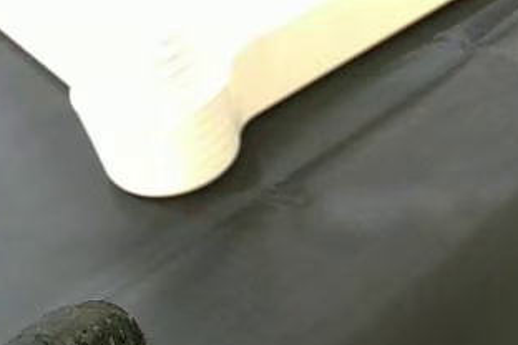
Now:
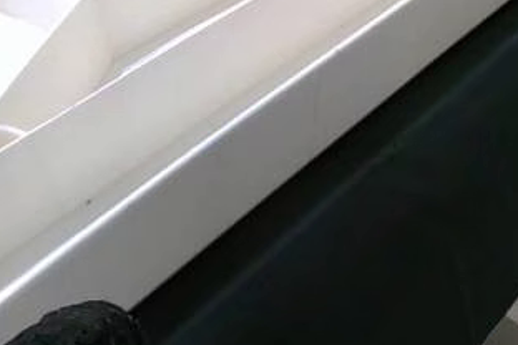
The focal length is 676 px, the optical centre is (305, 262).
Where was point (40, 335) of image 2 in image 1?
on the gripper
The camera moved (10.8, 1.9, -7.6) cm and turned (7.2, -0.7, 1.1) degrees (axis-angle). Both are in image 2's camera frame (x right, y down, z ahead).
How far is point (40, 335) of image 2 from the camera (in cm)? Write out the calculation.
In image 1: it moves with the camera, so can't triangulate
Estimated depth ≈ 8.3 cm
